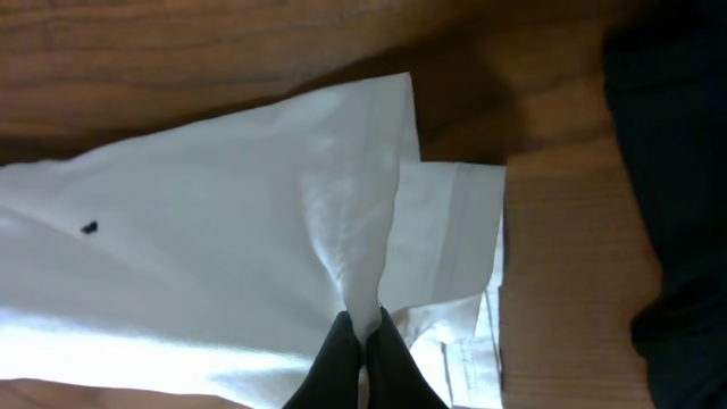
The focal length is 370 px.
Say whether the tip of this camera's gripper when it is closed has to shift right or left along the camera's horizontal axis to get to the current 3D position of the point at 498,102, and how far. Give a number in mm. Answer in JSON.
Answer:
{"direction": "right", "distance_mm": 56}

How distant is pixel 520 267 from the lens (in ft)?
0.60

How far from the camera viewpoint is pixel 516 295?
0.632ft

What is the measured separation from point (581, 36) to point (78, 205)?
0.26 meters

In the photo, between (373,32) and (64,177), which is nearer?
(373,32)

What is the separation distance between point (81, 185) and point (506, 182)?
0.22 m

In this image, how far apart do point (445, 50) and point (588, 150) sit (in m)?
0.07

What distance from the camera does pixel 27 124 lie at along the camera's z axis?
19.5 centimetres

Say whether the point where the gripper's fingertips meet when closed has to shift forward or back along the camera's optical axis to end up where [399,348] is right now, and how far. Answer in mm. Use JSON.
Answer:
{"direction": "back", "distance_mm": 24}

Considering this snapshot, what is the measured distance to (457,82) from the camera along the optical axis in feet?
0.49

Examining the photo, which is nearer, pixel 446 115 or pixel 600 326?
pixel 446 115

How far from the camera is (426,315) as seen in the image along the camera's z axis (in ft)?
0.57

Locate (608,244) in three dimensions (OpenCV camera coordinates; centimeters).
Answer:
(11.5, 1.9, 17.0)

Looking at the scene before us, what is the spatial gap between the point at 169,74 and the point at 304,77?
0.06m

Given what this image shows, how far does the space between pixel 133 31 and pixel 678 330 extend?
289 mm

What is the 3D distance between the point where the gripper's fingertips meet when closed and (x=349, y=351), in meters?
0.03

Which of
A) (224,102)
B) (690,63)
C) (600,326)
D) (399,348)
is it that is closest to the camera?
(399,348)

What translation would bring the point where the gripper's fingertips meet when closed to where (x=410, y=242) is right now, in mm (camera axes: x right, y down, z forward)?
(23, -17, 75)

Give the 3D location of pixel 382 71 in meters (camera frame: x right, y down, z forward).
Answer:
(0.009, -0.054, 0.151)

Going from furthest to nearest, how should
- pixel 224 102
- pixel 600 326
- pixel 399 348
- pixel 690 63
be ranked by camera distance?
pixel 600 326 > pixel 224 102 > pixel 690 63 > pixel 399 348

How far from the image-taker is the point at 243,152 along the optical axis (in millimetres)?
178

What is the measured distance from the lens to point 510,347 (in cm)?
21.0

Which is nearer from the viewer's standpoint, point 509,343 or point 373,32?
point 373,32

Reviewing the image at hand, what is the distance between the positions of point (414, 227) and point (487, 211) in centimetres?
3.4

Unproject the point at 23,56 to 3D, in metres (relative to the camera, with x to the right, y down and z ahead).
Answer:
(-0.162, -0.071, 0.176)

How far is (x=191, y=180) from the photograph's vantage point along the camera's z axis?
0.19 m

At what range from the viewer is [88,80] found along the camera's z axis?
0.577 feet
